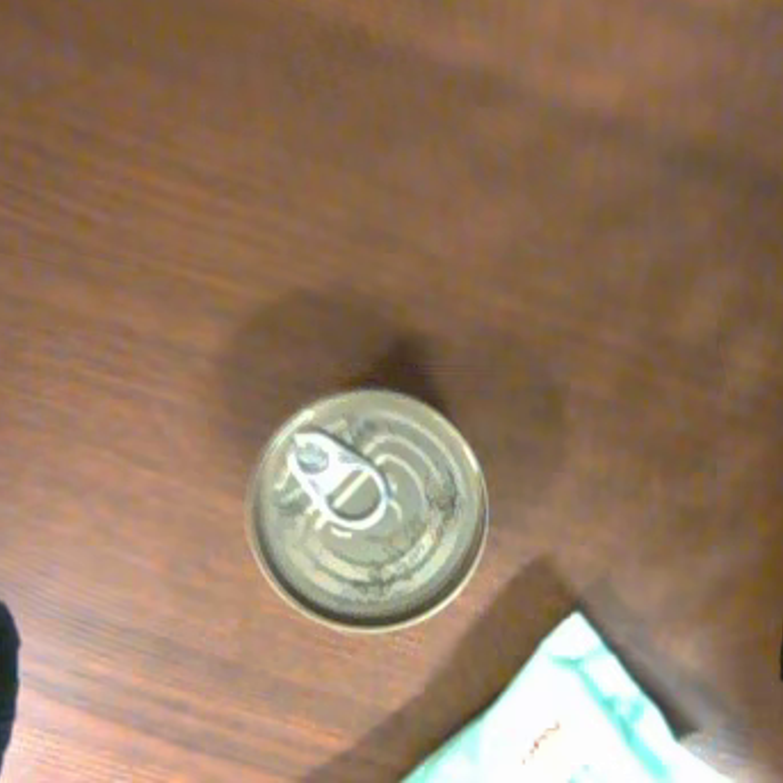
Question: In the camera image, if the gripper moves a little to the right, is it moving away from or toward the mint wipes pack?
Answer: toward

Question: From which side should air be blown at the mint wipes pack to move it away from the photo's middle, right or left?
Answer: left

